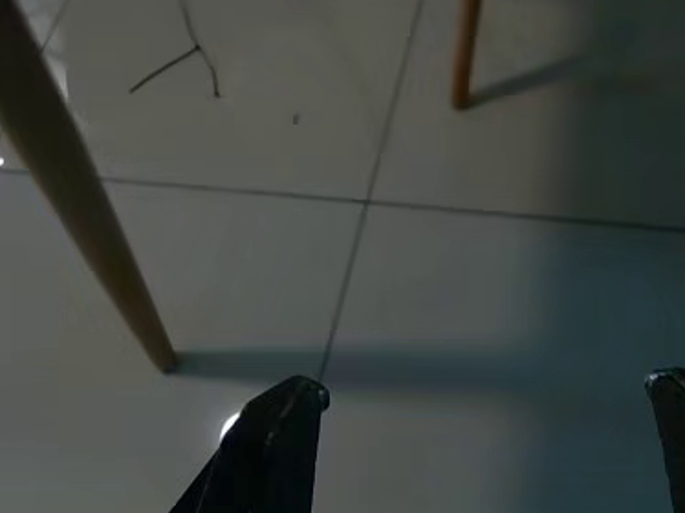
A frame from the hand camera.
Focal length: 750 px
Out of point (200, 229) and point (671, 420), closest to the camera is point (671, 420).
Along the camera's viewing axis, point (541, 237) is 83 cm out.
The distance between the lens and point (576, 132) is 88 cm.
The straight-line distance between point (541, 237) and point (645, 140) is 17 cm.
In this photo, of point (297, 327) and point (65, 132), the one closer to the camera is point (65, 132).
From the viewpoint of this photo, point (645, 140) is 85 cm away.
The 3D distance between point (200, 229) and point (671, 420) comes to 88 cm.
